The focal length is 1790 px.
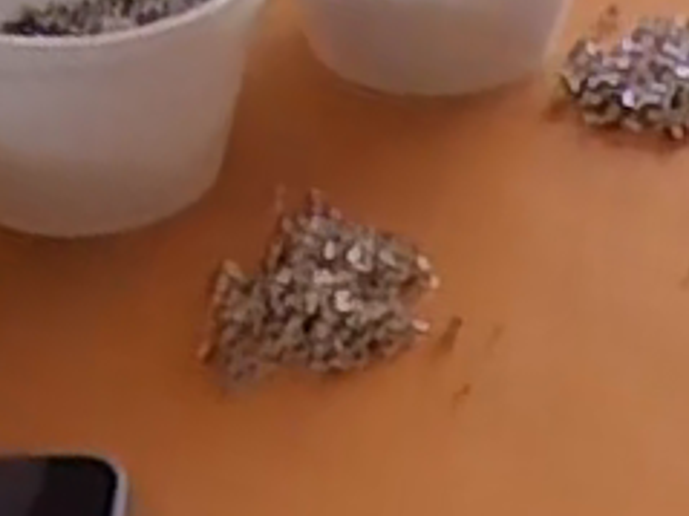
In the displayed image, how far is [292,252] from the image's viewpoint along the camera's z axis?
20.38 inches

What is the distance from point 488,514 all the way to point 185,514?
0.247ft

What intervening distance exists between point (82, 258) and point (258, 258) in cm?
5.3

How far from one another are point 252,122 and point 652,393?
17.6 cm

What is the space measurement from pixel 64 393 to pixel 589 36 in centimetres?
24.1

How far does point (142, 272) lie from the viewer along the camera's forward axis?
530mm

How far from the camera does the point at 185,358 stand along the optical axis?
1.623 ft

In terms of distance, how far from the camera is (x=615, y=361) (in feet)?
1.618

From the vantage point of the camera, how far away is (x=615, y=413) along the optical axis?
18.70 inches

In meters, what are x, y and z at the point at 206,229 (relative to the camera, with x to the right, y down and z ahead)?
(-0.041, -0.009, 0.539)

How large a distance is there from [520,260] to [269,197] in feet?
0.273

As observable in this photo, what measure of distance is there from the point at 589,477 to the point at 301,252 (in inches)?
4.41

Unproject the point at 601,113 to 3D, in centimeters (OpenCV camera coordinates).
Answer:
(8.5, -4.8, 58.6)

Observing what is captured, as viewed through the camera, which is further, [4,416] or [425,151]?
[425,151]

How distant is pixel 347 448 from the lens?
0.464m

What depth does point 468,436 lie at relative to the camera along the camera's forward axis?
469mm

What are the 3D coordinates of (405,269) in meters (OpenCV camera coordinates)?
(0.018, 0.003, 0.520)

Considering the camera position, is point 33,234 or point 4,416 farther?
point 33,234

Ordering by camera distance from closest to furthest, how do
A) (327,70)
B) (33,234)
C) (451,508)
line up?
1. (451,508)
2. (33,234)
3. (327,70)

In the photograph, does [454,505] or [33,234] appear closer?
[454,505]

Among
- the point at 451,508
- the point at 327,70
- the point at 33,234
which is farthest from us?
the point at 327,70

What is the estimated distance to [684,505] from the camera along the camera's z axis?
0.452 metres

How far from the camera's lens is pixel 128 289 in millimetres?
524
